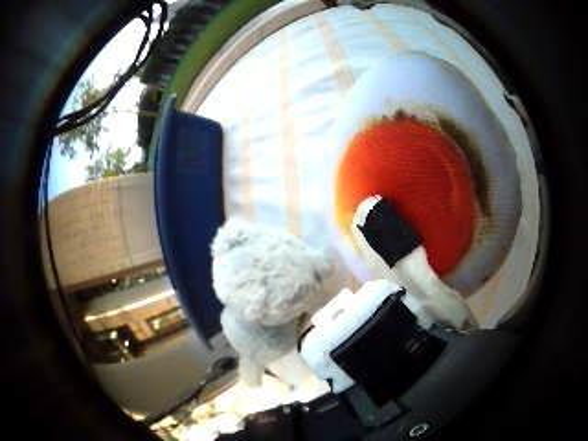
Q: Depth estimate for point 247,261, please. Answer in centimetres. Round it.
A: About 8 centimeters.
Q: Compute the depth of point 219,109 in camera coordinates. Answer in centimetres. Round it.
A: About 20 centimeters.
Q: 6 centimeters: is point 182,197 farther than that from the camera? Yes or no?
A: Yes.
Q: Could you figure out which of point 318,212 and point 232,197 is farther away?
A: Point 232,197.
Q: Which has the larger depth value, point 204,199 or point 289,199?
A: Point 204,199.
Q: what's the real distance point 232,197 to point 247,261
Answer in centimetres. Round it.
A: About 14 centimeters.
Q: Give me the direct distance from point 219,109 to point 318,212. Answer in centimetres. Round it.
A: About 27 centimeters.
